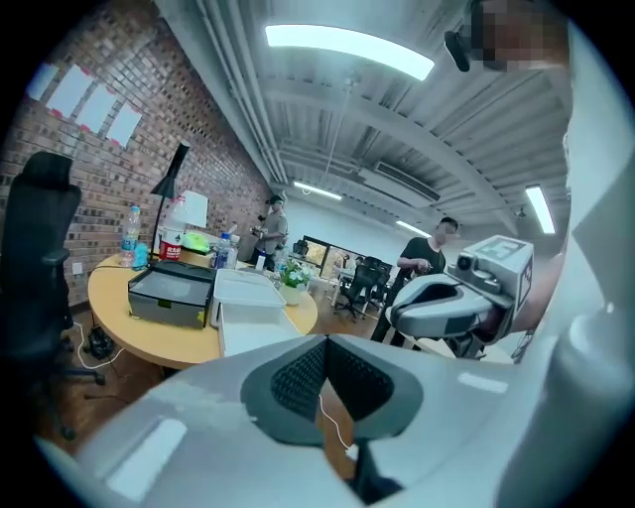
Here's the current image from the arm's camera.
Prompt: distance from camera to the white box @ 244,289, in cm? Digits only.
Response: 41

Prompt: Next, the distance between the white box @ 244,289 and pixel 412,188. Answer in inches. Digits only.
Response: 113

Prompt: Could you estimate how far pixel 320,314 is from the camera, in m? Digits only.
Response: 2.41

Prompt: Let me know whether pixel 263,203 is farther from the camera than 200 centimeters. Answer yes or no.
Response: Yes.

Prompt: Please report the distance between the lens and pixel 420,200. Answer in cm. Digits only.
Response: 250

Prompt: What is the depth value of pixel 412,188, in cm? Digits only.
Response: 223

